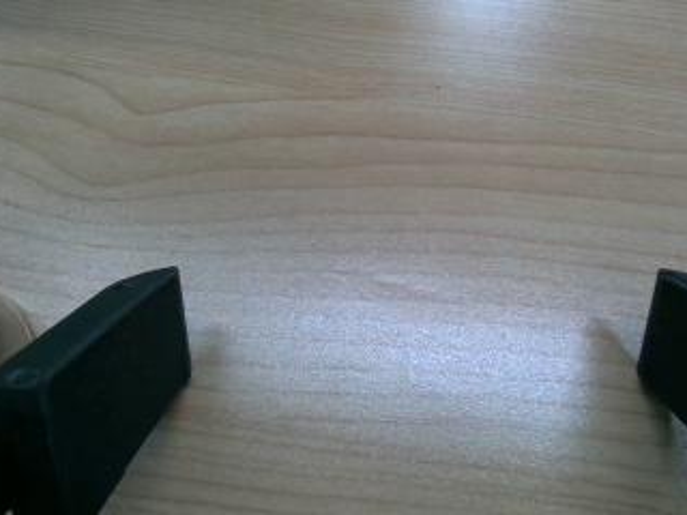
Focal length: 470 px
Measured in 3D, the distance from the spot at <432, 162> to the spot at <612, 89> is 6.0 cm.
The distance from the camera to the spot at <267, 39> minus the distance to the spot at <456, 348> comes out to 4.5 cm.
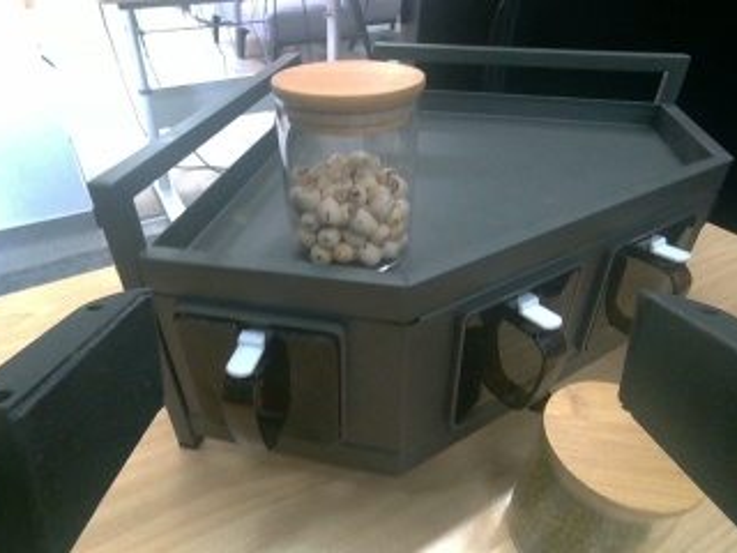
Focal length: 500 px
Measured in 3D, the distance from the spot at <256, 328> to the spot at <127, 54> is 160.7 cm.
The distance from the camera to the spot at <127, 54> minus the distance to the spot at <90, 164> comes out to -60.3 cm.
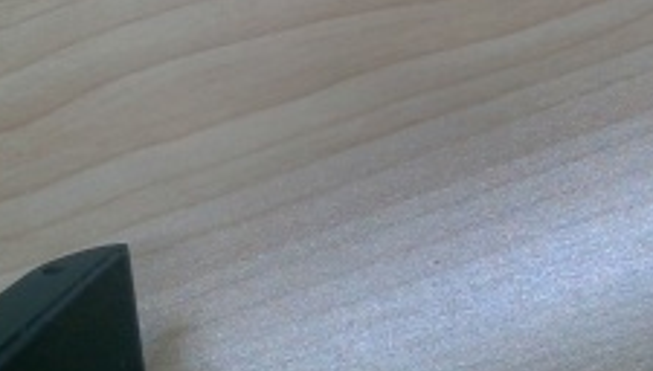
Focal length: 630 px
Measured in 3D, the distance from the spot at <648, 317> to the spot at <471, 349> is 3.0 cm.
